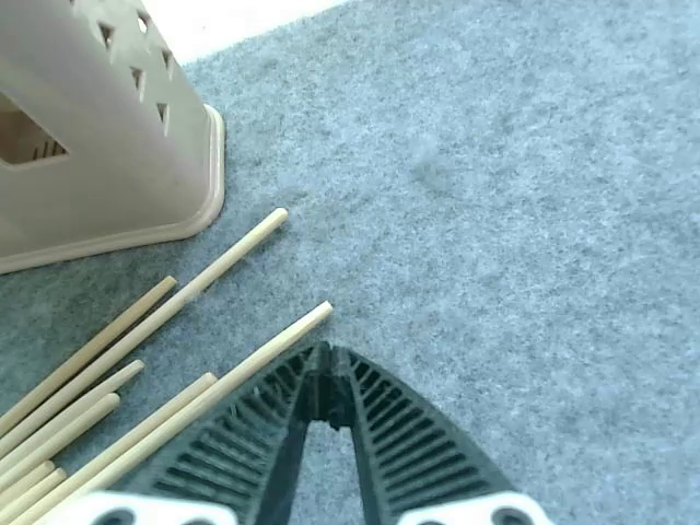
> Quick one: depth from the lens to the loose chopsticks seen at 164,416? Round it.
Depth: 7 inches.
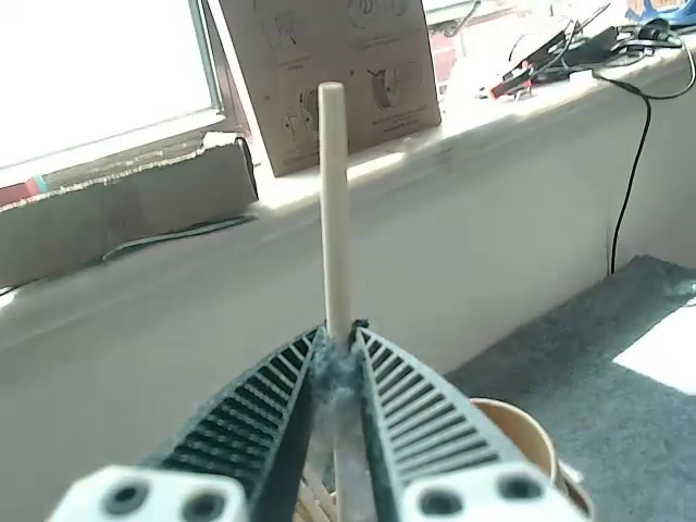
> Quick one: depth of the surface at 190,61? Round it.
Depth: 26 inches.
